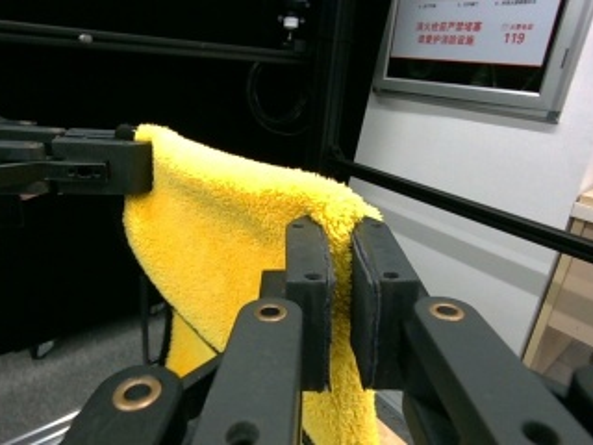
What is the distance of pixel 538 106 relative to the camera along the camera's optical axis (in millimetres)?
1096

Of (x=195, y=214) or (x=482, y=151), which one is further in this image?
(x=482, y=151)

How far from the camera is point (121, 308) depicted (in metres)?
1.470

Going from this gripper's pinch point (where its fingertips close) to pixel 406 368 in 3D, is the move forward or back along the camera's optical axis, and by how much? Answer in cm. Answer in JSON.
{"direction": "back", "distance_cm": 3.7}

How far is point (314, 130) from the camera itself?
4.432 ft

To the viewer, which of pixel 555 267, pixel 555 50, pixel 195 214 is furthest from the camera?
pixel 555 267

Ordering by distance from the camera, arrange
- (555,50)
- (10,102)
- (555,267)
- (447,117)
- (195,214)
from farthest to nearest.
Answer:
(447,117)
(555,267)
(555,50)
(10,102)
(195,214)

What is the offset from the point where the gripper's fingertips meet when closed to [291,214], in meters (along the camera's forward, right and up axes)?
(0.008, -0.011, 0.009)

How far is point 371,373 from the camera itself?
80mm

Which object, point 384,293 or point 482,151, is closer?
point 384,293

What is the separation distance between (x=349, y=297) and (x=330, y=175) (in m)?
1.315

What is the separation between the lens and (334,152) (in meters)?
1.363

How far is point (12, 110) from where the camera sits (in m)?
0.918

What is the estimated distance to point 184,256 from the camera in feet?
0.604

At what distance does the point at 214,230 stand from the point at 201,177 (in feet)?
0.075

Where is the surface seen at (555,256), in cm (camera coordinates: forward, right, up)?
(115.5, 74.8, -9.9)

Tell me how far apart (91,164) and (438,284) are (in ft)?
4.743

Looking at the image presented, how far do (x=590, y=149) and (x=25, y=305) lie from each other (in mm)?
1674

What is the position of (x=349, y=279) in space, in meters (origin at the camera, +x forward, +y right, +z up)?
(0.098, 0.013, -0.014)

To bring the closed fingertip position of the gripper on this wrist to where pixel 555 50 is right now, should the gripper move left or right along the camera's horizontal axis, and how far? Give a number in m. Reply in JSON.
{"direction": "right", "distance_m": 0.668}

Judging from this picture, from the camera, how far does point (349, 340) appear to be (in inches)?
3.75

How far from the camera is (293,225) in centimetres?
10.4

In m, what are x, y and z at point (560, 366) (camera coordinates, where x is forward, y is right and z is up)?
(1.538, 1.019, -0.554)

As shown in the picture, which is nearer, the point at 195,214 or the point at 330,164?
the point at 195,214

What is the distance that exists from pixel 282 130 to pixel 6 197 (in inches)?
48.92

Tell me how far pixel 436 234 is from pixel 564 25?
2.328 ft

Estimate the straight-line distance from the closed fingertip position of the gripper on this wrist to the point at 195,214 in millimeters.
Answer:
81
